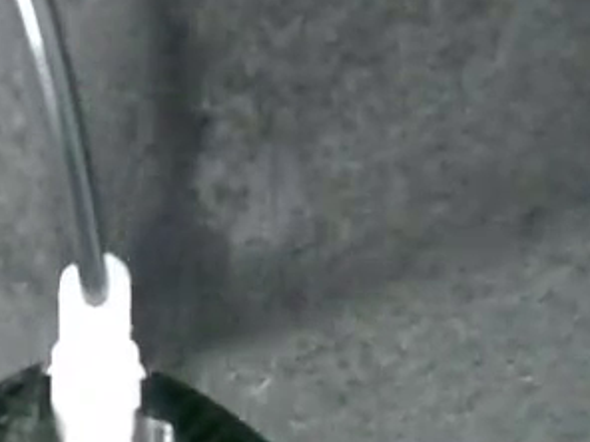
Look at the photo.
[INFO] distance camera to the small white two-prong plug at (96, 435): 12.0 centimetres
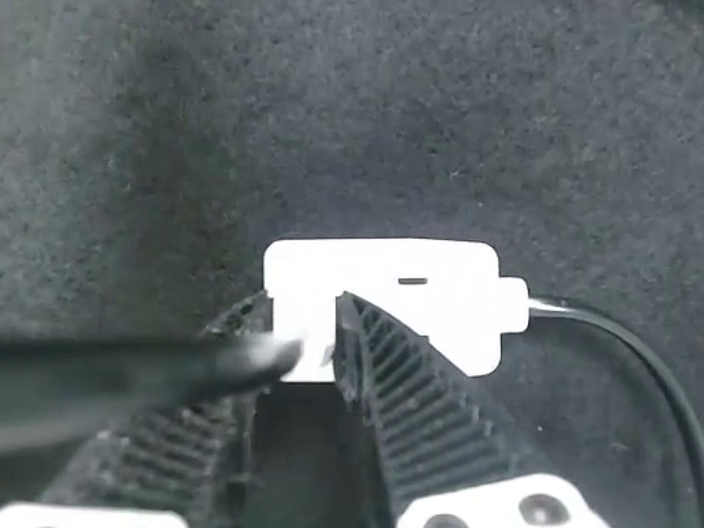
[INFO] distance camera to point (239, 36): 13.7 centimetres
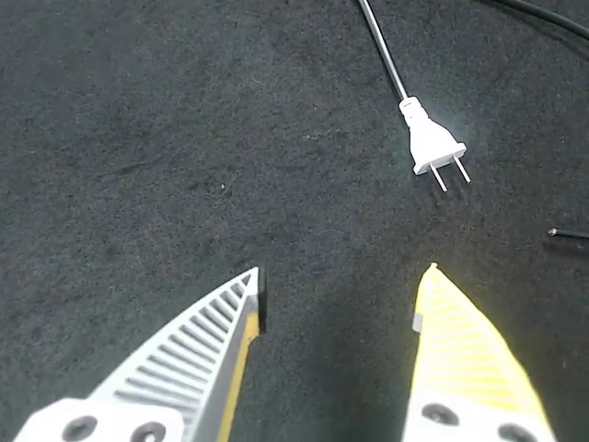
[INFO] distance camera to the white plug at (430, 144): 20.1 centimetres
